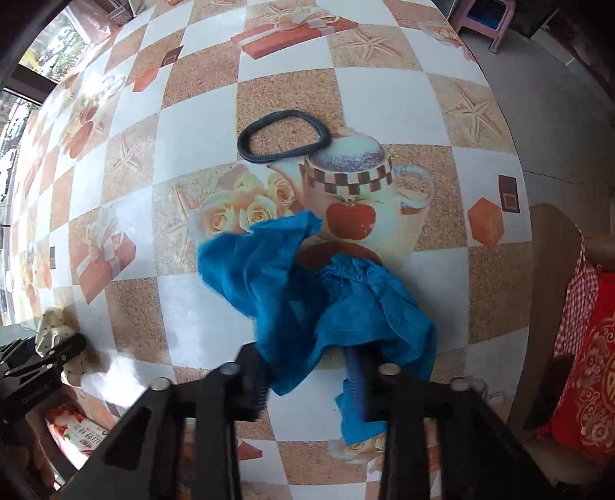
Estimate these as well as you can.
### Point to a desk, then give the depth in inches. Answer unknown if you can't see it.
(404, 96), 4.5 inches

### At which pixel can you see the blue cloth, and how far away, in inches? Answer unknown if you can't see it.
(307, 284), 4.4 inches

